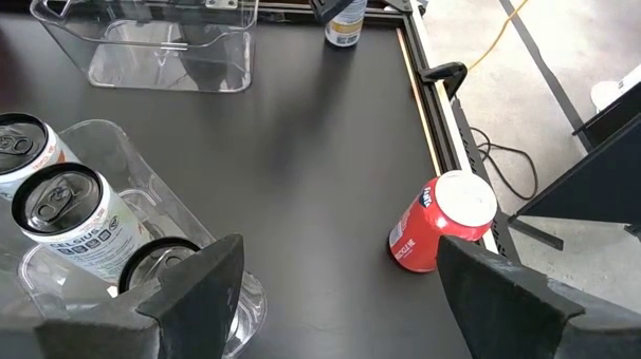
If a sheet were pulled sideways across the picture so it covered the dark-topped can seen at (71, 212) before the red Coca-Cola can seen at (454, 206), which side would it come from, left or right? Left
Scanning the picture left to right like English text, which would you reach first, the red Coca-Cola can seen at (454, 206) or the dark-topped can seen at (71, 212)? The dark-topped can
